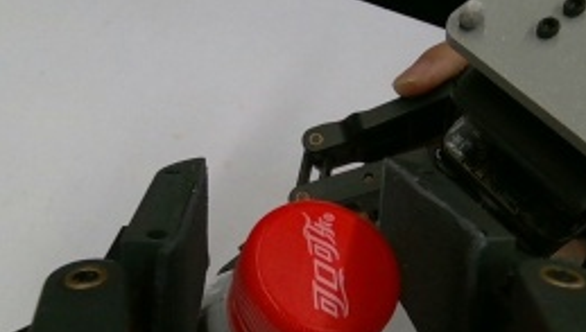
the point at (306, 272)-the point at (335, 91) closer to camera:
the point at (306, 272)
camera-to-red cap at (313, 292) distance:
0.08 m
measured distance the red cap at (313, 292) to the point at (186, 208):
0.03 m
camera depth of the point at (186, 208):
0.09 m
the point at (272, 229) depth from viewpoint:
0.09 m
